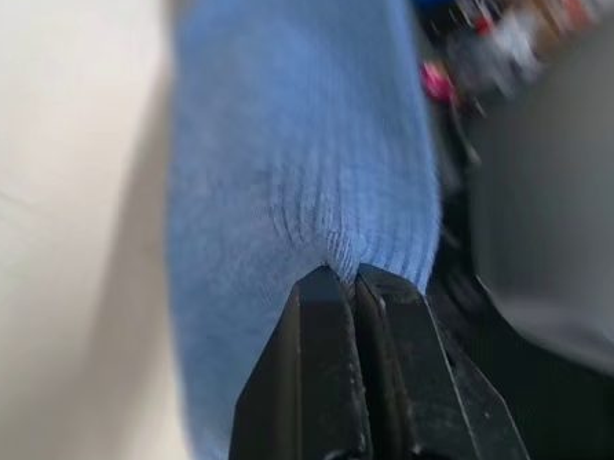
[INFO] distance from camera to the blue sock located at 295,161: 11.2 centimetres
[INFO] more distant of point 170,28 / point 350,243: point 170,28
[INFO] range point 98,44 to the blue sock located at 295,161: 8.2 centimetres
